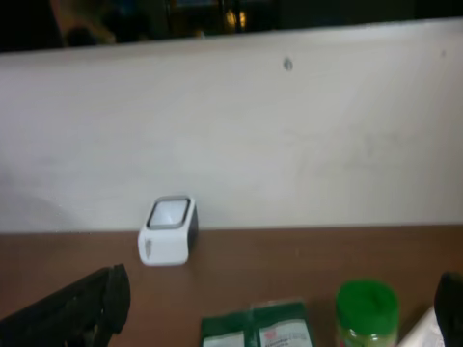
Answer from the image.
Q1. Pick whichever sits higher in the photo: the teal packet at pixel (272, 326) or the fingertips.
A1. the fingertips

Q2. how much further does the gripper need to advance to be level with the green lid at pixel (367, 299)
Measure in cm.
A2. 17.7 centimeters

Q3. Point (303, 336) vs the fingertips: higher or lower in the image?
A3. lower

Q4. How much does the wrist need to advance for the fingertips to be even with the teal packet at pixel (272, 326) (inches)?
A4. 8.2 inches

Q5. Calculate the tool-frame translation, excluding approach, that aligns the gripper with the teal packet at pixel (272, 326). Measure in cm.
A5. left by 0.5 centimeters; down by 27.3 centimeters

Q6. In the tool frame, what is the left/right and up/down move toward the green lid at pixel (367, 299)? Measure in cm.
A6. right by 9.8 centimeters; down by 19.1 centimeters

